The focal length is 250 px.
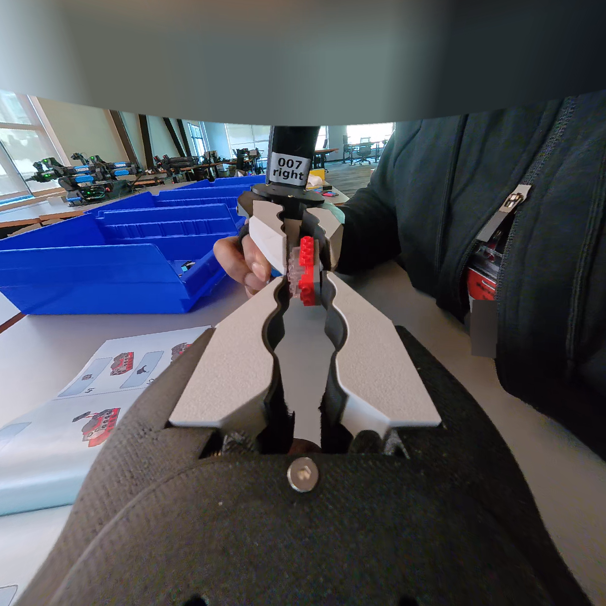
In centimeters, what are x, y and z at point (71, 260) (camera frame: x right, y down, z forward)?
(-28.0, -5.1, 30.8)

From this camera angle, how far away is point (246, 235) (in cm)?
22.4

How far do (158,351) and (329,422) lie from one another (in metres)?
0.21

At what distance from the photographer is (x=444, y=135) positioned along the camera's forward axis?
248 millimetres

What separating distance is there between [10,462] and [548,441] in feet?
1.17

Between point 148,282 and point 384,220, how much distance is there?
0.35 metres

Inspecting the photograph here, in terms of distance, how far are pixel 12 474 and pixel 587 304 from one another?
0.36 m

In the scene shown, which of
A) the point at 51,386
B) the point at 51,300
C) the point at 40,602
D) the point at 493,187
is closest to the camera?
the point at 40,602

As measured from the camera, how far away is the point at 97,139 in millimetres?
4006

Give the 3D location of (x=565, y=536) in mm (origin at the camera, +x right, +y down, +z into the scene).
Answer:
(137, 122, 133)

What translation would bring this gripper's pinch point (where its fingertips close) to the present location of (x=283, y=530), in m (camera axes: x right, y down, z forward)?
(-0.004, 0.055, -0.109)

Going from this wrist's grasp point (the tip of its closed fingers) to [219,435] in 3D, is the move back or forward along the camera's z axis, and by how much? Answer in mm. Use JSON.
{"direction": "back", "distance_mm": 89}

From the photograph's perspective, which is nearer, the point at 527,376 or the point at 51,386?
the point at 527,376

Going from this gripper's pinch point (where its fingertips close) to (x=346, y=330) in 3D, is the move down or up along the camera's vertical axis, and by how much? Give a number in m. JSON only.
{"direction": "down", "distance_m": 0.026}

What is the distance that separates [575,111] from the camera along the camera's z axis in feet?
0.48

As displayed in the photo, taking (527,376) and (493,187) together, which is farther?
(493,187)

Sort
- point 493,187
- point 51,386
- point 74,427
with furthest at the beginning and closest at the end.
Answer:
point 51,386 > point 493,187 > point 74,427

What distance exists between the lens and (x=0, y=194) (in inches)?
102.20

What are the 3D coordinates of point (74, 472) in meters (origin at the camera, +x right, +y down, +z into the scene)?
(-0.145, 0.108, 0.162)

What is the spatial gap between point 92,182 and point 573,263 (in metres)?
2.67

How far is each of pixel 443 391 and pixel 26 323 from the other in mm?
521

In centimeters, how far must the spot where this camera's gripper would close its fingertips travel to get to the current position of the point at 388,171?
32.0

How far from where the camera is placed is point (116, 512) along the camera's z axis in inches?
1.90

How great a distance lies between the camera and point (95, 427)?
183 millimetres

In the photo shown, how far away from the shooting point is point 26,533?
0.15m

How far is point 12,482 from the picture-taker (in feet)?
0.53
